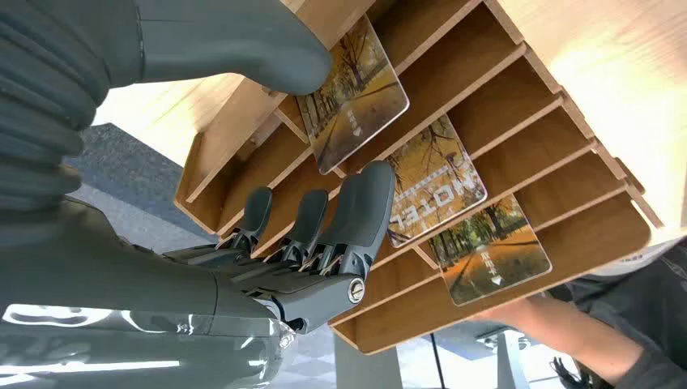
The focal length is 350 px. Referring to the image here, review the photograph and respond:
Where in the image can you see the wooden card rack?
(518,97)

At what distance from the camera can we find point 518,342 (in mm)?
1001
